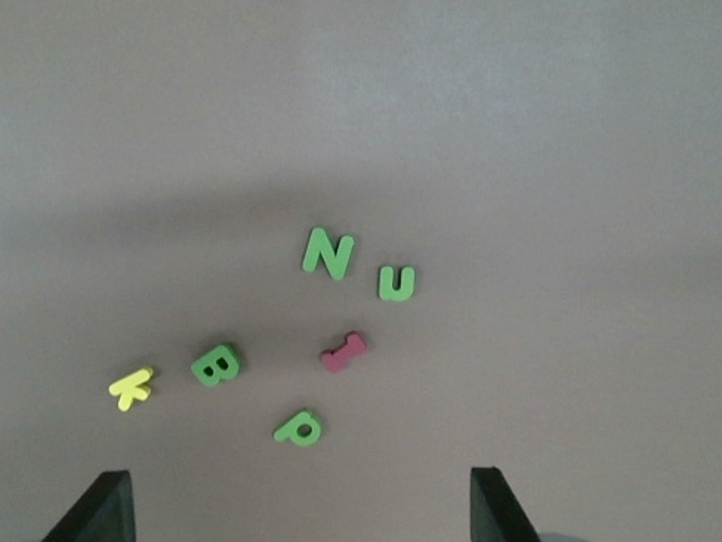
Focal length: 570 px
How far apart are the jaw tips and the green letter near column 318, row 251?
About 23.9 centimeters.

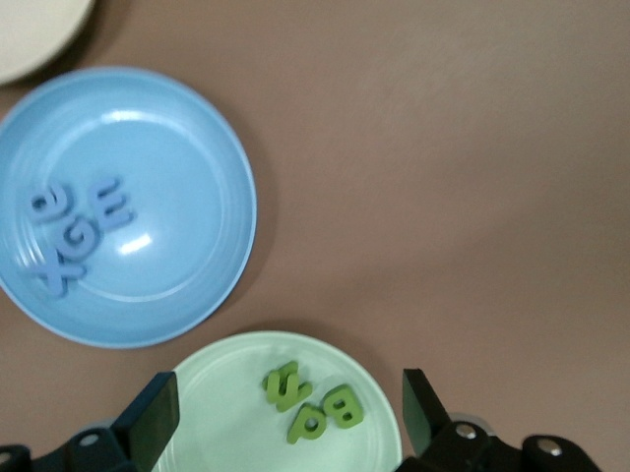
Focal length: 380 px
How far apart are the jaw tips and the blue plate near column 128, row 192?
About 20.7 centimeters.

